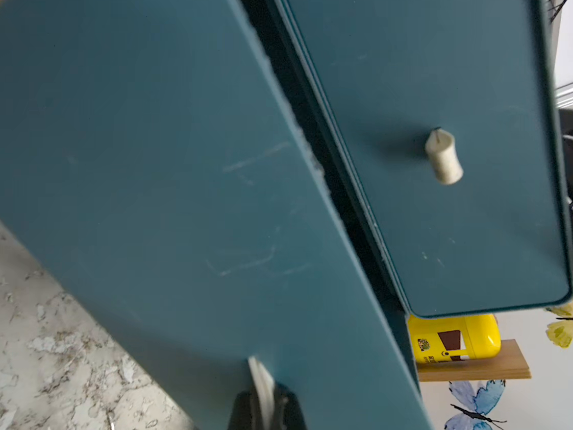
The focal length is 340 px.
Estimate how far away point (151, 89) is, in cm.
6.2
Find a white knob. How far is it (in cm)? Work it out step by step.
Pixel: (444, 157)
Edge pixels: (436, 129), (450, 184)
Size in pixels = √((450 - 436)² + (184 - 129)²) = 57 px
Real size ≈ 2.0 cm
Distance = focal length · real size / size in pixels = 340 · 2.0 / 57 = 11.9 cm
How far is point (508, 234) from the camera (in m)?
0.147
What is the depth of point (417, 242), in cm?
16.1
